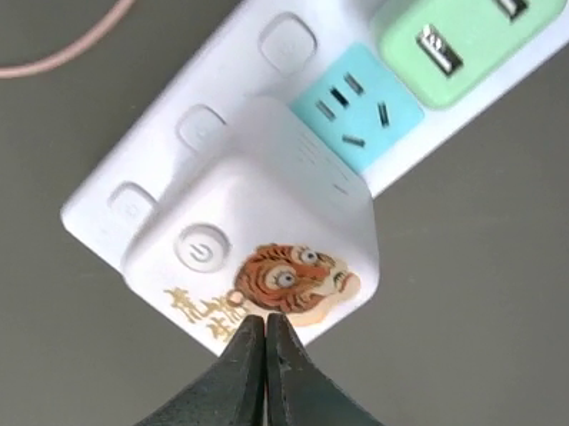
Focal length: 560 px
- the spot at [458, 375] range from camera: 27.2 centimetres
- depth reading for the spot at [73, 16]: 21.3 centimetres
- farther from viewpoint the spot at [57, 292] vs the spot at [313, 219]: The spot at [57, 292]
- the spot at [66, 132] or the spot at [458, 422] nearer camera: The spot at [66, 132]
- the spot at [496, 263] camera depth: 24.2 centimetres
